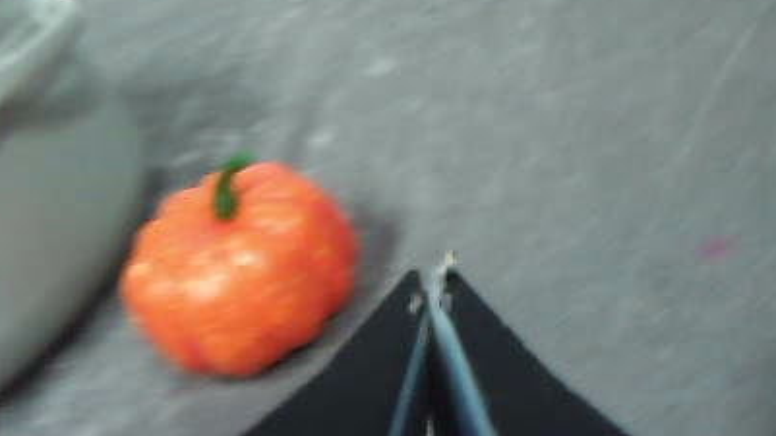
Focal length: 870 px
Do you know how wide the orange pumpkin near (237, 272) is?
around 8.1 cm
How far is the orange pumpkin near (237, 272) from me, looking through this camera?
around 30.0 cm
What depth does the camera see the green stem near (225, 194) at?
around 32.0 cm
